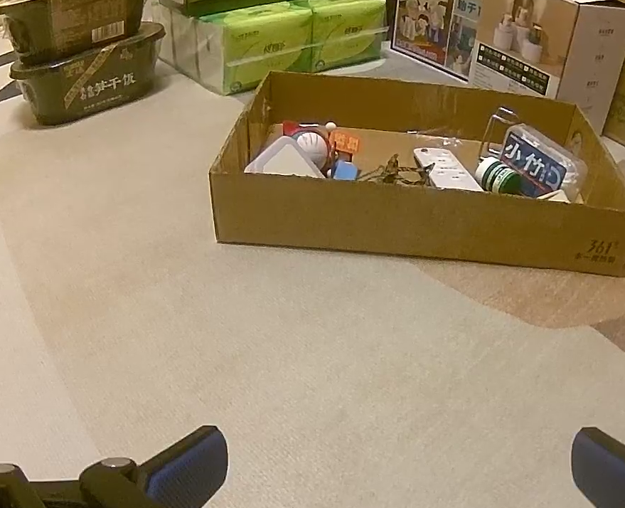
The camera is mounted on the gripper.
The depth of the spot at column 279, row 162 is 41.3 cm.
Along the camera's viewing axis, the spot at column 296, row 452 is 28.0 cm out.
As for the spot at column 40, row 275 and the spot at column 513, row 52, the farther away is the spot at column 513, row 52.
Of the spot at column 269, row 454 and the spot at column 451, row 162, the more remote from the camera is the spot at column 451, row 162.
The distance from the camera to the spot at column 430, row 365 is 32.7 cm.
